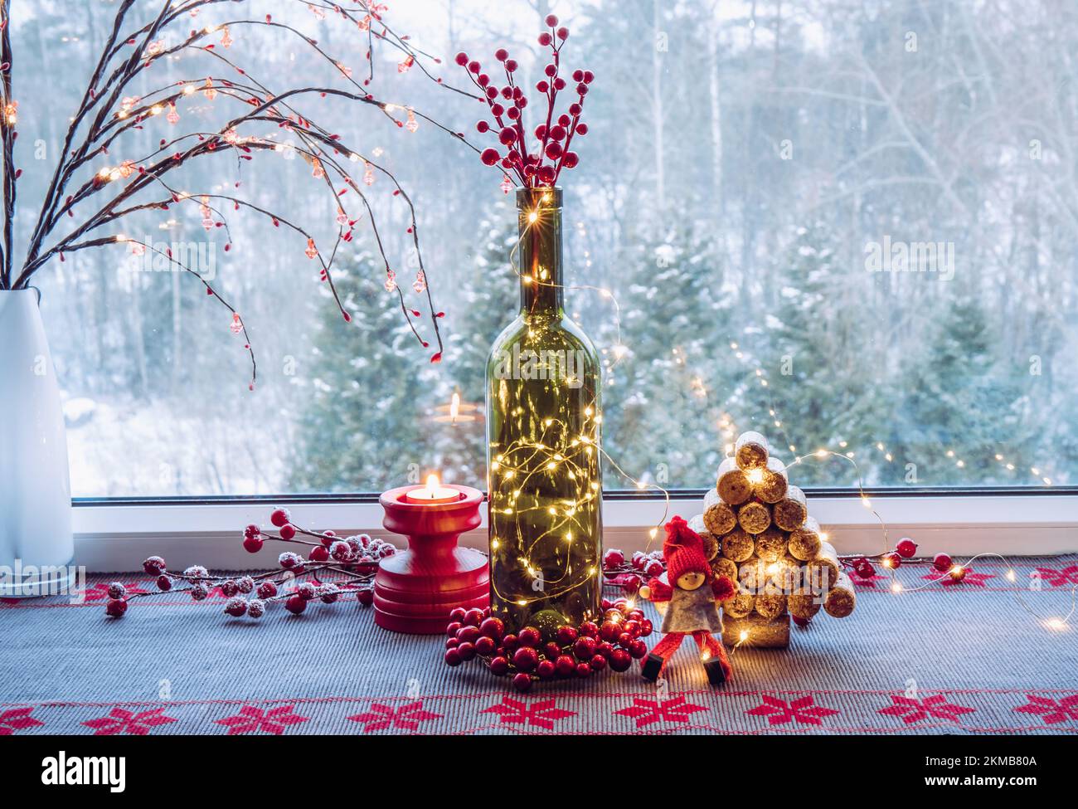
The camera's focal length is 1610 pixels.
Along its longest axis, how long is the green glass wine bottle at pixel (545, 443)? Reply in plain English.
The length of the green glass wine bottle at pixel (545, 443) is about 11.4 inches.

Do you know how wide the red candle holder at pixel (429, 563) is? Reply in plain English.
The red candle holder at pixel (429, 563) measures 2.9 inches across.

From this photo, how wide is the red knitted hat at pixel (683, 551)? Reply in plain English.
To grasp the red knitted hat at pixel (683, 551), the gripper must open about 1.0 inches.

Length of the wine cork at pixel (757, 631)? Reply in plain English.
A ruler laid along the wine cork at pixel (757, 631) would read about 1.7 inches.

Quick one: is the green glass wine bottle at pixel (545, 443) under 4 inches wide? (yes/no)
Yes

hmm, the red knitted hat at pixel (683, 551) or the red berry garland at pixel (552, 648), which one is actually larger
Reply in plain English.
When the red knitted hat at pixel (683, 551) is compared to the red berry garland at pixel (552, 648), the one with the greater longest dimension is the red berry garland.

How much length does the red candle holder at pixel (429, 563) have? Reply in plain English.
Physically, the red candle holder at pixel (429, 563) is about 4.1 inches in length.

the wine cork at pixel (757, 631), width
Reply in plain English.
To grasp the wine cork at pixel (757, 631), the gripper must open about 0.8 inches.

